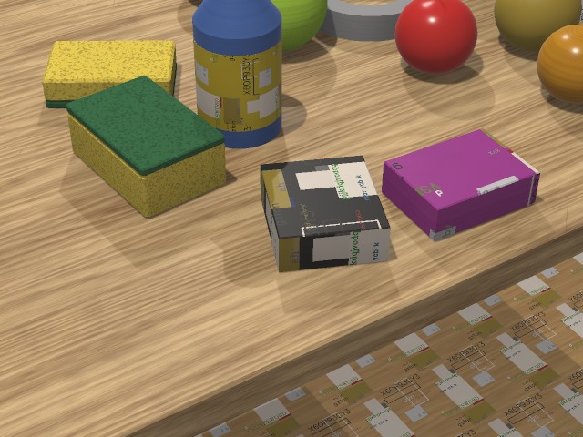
- Checking: how far is the sponge seen at <147, 145> from my camera right now?
- roughly 71.1 cm
- What depth does the camera see the box seen at <459, 183> at?
- roughly 70.3 cm
- Distance of point <180, 177> from the lens?
- roughly 71.4 cm
- Check if point <275, 278> is closer to camera than point <521, 384>. Yes or no?
- yes
- How far does point <273, 41> lie from the point of view of this shot?
- roughly 74.2 cm
- Depth reading at point <75, 113>?
- roughly 74.3 cm
